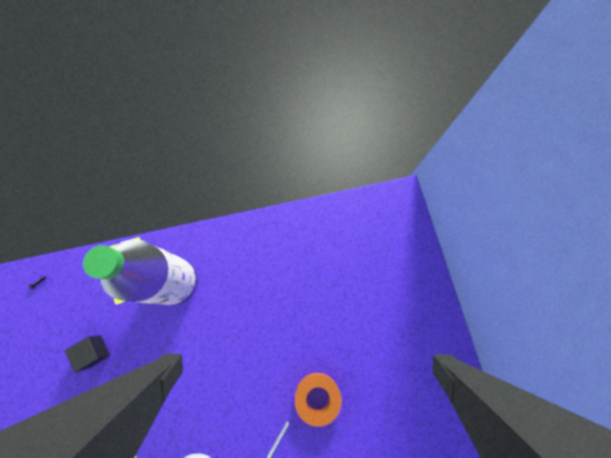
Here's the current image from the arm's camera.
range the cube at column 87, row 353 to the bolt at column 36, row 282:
140 mm
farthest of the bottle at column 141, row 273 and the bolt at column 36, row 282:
The bolt
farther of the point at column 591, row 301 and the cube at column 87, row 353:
The cube at column 87, row 353
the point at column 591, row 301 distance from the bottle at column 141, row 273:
404 mm
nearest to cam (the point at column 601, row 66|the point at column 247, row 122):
The point at column 601, row 66
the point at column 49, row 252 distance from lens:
1332 mm
